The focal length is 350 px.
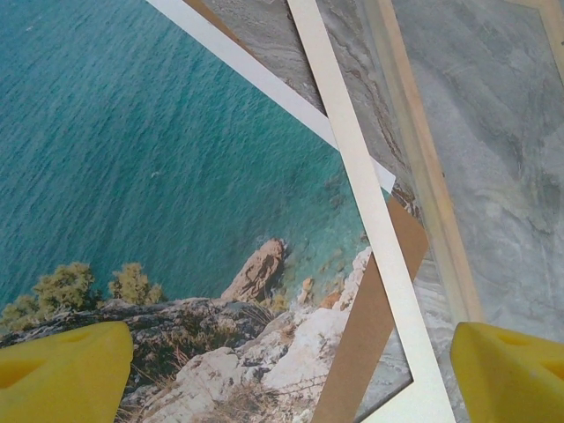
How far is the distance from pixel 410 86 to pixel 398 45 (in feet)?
0.12

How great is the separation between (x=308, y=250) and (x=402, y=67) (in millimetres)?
182

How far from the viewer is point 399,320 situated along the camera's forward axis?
230mm

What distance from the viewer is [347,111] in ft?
0.81

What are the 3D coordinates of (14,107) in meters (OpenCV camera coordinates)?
(-0.119, -0.046, 0.150)

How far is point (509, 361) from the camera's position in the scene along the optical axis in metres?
0.07

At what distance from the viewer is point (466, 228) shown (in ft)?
0.94

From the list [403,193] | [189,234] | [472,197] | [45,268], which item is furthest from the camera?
[472,197]

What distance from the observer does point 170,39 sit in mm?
191

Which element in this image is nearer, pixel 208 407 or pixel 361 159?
pixel 208 407

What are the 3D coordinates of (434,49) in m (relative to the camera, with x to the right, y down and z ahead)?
(0.136, -0.149, 0.315)

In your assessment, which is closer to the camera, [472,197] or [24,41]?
[24,41]

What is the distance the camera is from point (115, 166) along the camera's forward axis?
165 mm

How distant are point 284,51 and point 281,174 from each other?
0.09 meters

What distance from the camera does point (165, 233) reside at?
17.0cm

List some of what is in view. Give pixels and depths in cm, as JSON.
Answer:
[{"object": "brown backing board", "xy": [370, 327], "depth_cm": 21.8}, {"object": "cream mat", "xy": [370, 220], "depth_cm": 23.4}]

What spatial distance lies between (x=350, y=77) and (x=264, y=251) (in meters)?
0.15

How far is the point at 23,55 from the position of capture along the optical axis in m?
0.15
